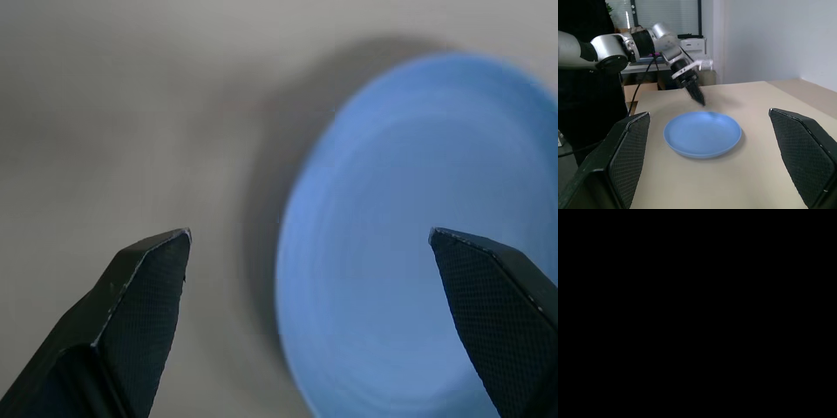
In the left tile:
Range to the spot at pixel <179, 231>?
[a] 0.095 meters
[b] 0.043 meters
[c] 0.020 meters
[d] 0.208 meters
[a]
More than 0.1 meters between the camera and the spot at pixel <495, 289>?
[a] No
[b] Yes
[a]
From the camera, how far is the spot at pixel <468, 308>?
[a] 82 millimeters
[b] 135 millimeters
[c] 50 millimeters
[a]
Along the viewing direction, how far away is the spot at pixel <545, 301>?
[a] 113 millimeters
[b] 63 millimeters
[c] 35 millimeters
[b]
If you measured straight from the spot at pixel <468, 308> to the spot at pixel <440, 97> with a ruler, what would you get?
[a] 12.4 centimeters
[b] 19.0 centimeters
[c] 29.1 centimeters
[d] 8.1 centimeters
[a]
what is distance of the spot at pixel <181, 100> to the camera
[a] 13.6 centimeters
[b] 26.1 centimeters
[a]
